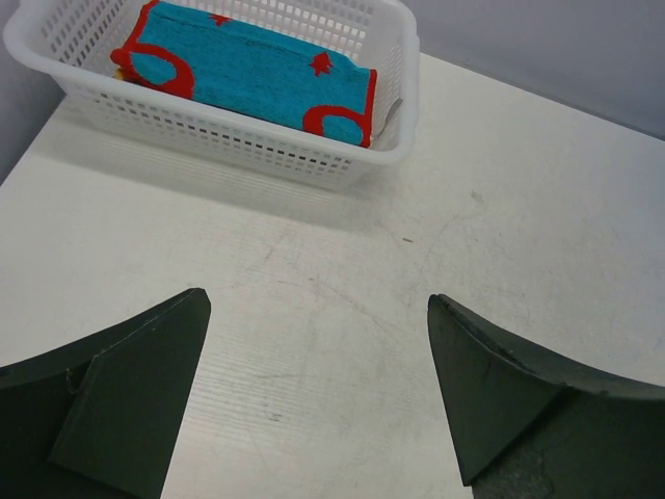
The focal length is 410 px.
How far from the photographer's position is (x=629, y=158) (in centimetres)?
63.8

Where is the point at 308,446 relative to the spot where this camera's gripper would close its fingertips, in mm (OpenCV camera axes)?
(-13, 139, 182)

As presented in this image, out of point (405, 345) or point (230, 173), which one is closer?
point (405, 345)

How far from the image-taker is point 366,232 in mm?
442

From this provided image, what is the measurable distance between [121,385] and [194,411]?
0.846 feet

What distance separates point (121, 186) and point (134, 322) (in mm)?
334

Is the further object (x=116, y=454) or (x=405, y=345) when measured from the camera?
(x=405, y=345)

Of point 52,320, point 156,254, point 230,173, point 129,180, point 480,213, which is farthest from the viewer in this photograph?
point 480,213

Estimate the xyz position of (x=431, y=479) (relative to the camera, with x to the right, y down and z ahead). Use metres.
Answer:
(0.086, 0.191, 0.343)

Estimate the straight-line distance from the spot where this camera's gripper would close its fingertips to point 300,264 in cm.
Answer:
25.6

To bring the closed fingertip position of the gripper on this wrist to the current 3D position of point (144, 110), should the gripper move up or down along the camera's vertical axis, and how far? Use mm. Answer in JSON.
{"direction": "up", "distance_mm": 143}

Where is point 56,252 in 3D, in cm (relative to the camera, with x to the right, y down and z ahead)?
(-23.7, -0.2, 34.9)

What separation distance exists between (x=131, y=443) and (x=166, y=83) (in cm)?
36.8

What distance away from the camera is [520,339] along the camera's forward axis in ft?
0.324

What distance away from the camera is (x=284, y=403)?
1.119 ft

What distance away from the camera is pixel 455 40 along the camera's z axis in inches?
25.89

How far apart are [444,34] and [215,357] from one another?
606 mm

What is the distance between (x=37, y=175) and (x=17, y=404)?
1.312 ft

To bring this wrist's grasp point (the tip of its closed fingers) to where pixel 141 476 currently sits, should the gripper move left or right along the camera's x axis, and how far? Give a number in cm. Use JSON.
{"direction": "left", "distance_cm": 4.2}

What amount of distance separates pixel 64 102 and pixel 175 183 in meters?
0.149

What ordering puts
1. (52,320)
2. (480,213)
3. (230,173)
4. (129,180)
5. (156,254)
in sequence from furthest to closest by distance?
1. (480,213)
2. (230,173)
3. (129,180)
4. (156,254)
5. (52,320)

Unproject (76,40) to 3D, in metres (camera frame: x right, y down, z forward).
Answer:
(-0.243, -0.205, 0.387)

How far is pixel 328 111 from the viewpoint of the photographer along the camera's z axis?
16.53 inches

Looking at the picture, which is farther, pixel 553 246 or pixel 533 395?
pixel 553 246

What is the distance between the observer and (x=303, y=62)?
0.442 m

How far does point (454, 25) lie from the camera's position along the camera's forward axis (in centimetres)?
63.7

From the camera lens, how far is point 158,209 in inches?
15.45
